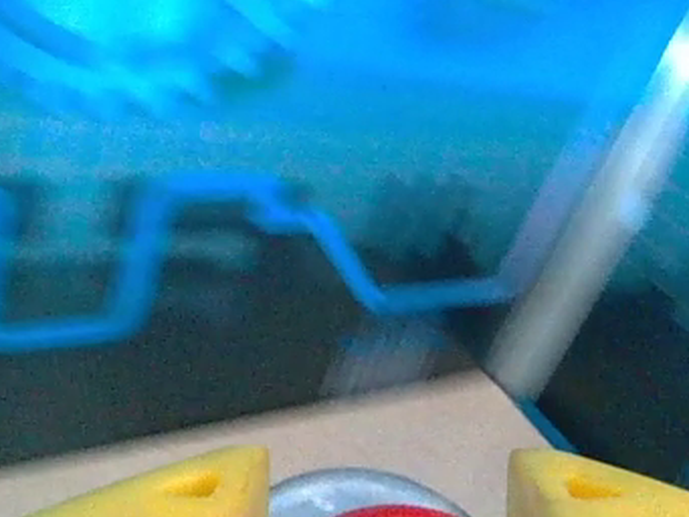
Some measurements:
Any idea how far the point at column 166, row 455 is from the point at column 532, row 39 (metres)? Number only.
0.518
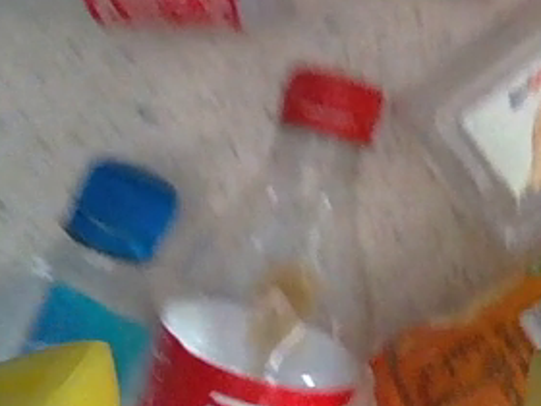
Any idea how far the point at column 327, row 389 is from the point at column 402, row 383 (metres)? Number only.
0.021
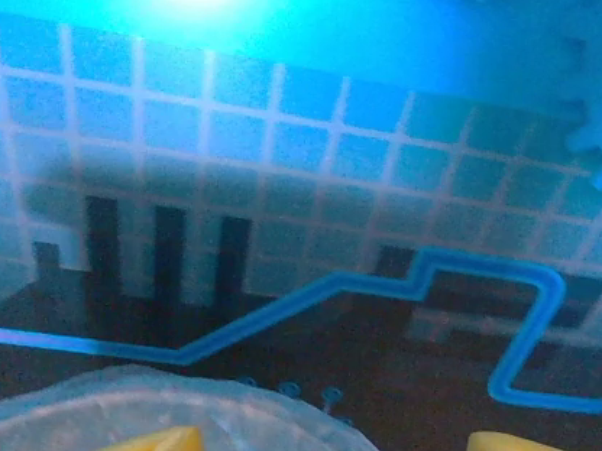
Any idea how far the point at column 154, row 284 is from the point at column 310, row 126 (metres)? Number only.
0.167
